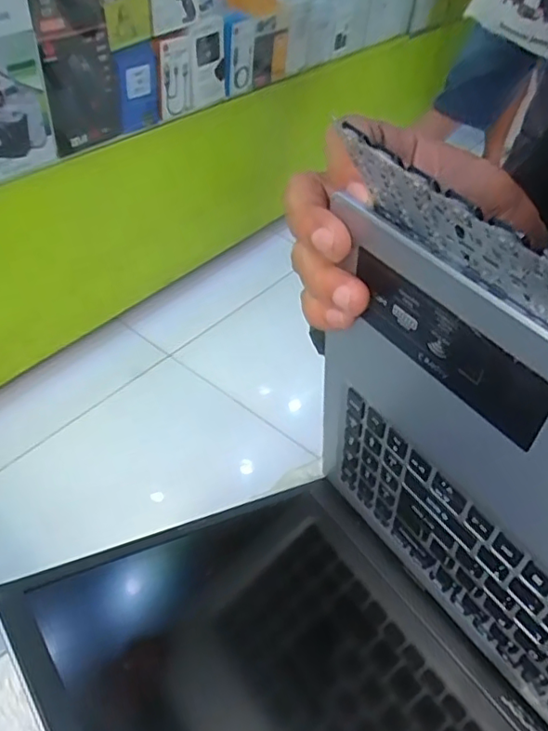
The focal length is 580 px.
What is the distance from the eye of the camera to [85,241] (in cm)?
120.5

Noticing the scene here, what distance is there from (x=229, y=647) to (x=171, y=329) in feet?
3.470

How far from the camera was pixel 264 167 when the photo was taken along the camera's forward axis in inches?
60.57

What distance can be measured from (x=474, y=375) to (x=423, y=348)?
2.6 centimetres

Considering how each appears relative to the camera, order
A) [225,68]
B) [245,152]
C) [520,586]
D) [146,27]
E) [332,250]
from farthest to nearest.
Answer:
1. [245,152]
2. [225,68]
3. [146,27]
4. [520,586]
5. [332,250]

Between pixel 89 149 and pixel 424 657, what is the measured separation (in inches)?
40.19

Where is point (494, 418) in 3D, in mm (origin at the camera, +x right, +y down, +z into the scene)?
(83, 20, 219)

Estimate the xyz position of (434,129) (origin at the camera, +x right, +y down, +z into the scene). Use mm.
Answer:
(378, -555, 1368)

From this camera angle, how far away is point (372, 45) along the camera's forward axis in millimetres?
1754

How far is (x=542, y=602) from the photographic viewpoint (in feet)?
0.836

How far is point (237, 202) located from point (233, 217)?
0.049m

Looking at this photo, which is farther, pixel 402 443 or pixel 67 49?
pixel 67 49

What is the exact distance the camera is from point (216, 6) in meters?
1.227

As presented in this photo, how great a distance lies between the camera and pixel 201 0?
3.842ft

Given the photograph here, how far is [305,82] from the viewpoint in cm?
153.7

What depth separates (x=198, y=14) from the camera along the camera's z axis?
3.838 ft

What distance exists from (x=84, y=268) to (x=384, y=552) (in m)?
1.028

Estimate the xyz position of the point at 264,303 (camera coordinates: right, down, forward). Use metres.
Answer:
(-0.026, -0.167, 1.567)

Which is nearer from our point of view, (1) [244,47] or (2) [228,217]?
(1) [244,47]

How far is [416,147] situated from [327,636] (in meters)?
0.300

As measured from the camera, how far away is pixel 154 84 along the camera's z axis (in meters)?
1.130

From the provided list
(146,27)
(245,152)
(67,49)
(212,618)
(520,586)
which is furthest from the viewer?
(245,152)

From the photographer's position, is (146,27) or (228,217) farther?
(228,217)
